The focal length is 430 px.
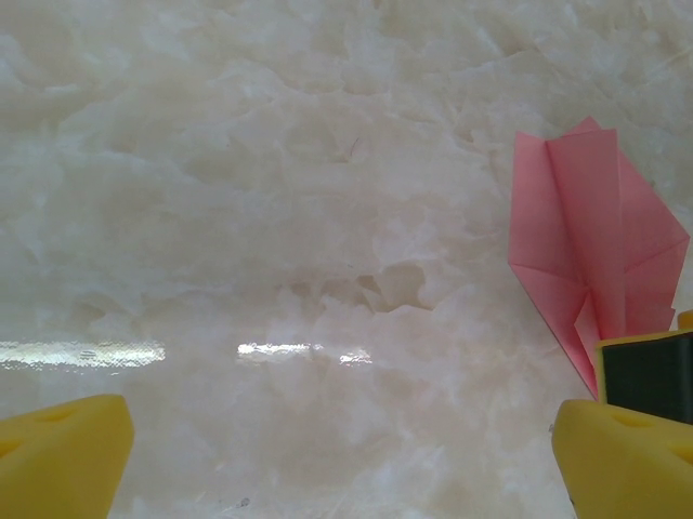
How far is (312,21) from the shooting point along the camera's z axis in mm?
246

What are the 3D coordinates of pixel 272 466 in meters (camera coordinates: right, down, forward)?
(-0.031, 0.095, 0.199)

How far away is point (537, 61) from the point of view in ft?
0.963

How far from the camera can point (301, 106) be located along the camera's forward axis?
0.235 m

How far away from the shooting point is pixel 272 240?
217 mm

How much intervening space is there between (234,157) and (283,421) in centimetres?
13.4

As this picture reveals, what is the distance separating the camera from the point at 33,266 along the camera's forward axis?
0.184 meters

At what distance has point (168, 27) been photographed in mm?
220

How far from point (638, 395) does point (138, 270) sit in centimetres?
21.3

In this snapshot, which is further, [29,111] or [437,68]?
[437,68]

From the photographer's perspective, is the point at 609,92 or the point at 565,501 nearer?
the point at 565,501

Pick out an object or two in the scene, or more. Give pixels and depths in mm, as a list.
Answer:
- paper plane (596,238): 262 mm

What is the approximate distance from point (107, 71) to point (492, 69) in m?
0.229

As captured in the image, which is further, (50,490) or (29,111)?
(29,111)

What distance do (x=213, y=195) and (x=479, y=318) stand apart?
0.161m

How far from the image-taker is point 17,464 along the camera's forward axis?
63mm

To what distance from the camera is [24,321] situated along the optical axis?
7.08 inches

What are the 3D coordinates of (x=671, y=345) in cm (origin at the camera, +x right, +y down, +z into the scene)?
(11.7, 2.9, 14.8)
